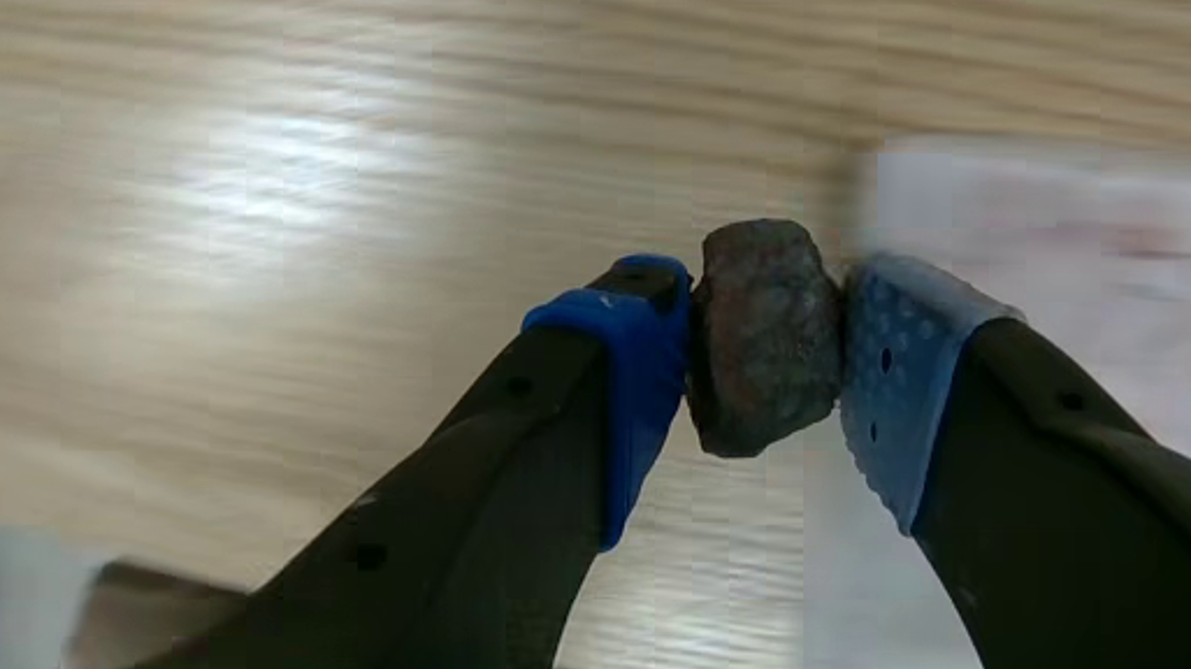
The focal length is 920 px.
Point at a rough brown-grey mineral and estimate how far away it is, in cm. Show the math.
Location: (762, 335)
Edges: (764, 219), (764, 449)
Size in pixels = 449 − 219 = 230 px
Actual size ≈ 3.3 cm
Distance = focal length × actual size / size in pixels = 920 × 3.3 / 230 = 13.2 cm
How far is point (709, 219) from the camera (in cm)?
12.8
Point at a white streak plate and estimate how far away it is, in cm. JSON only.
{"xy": [1145, 314], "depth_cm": 10.7}
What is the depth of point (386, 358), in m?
0.157
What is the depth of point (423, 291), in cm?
14.7
